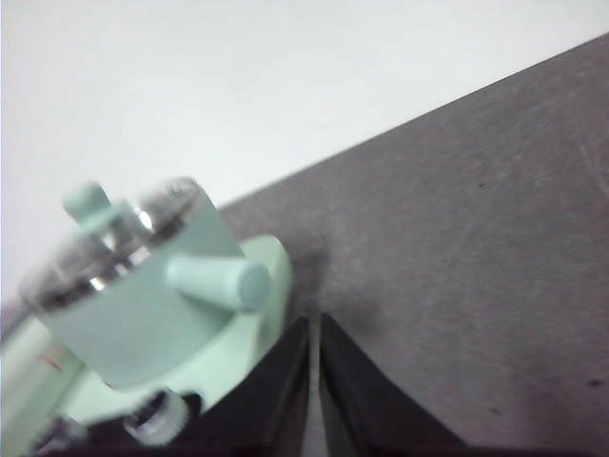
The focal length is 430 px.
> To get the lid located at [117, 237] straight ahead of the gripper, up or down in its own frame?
Go down.
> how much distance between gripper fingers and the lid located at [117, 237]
9.1in from the fingertips.
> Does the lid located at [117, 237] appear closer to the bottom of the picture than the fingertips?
No.
